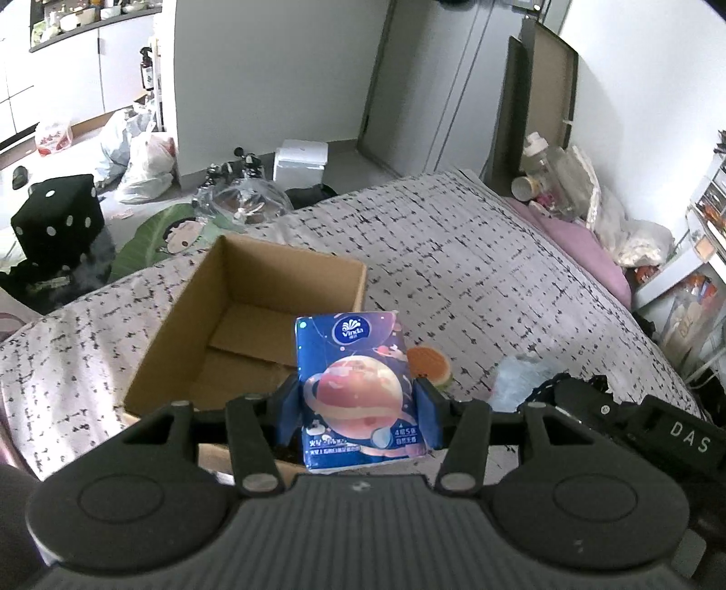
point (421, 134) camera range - 1.298 meters
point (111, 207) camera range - 1.054 meters
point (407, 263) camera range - 0.462 meters
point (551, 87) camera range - 0.669 meters
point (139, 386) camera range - 0.202 meters
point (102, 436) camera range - 0.237 meters
